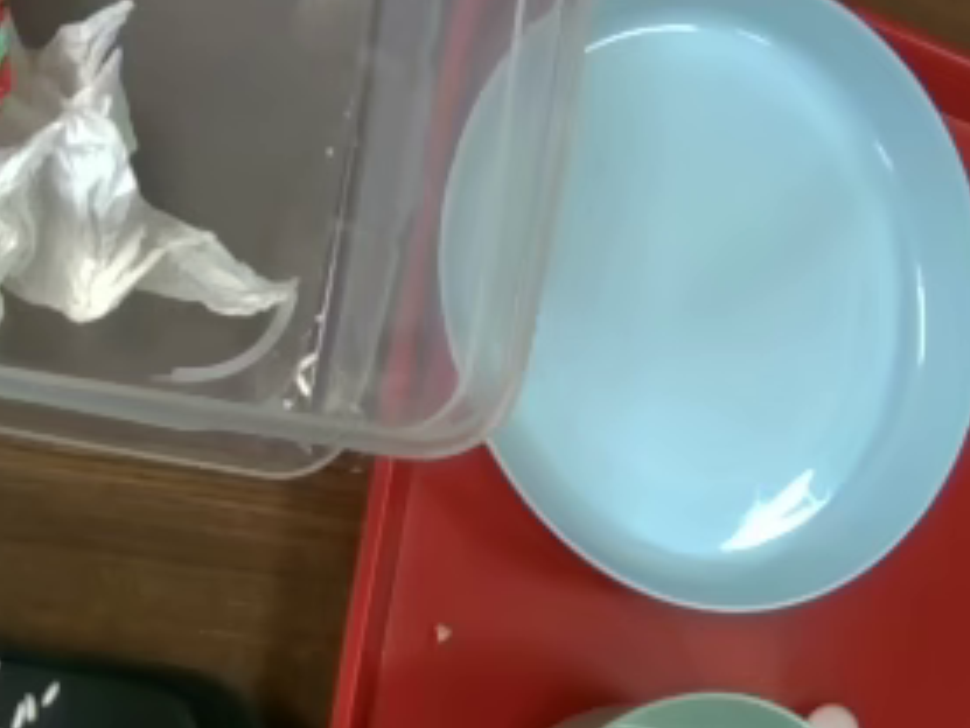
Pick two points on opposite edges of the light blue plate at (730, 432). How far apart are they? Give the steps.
True size ≈ 18.1 cm
Edge pixels: (691, 603), (830, 3)
Apparent size = √((830 − 691)² + (603 − 3)²) = 616 px
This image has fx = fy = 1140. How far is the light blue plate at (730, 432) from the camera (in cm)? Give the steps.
Depth = focal length × true size ÷ apparent size = 1140 × 18.1 ÷ 616 = 33.5 cm
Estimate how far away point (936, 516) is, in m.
0.375
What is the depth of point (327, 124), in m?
0.298
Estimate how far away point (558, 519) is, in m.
0.313
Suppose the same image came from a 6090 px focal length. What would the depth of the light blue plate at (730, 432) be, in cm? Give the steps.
Depth = focal length × true size ÷ apparent size = 6090 × 18.1 ÷ 616 = 178.9 cm
